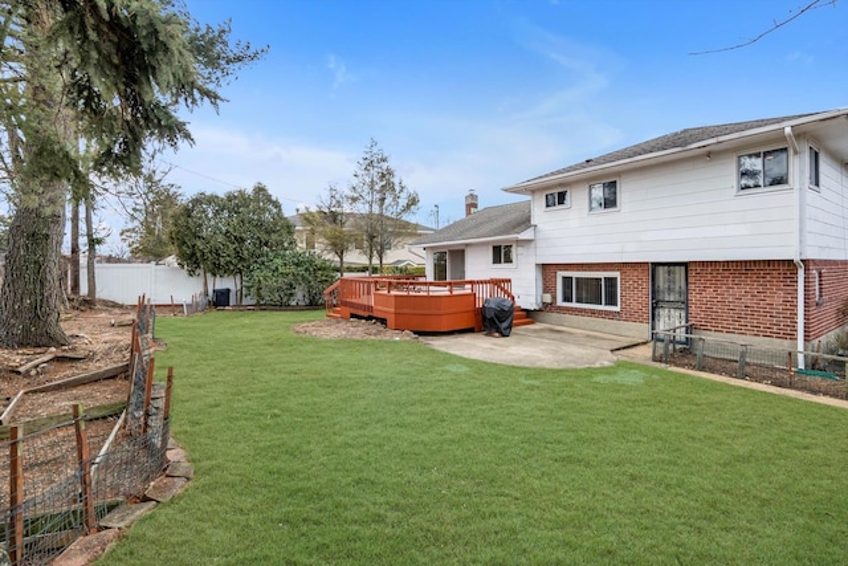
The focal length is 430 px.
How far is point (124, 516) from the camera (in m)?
2.996
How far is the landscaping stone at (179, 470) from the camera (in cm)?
367.6
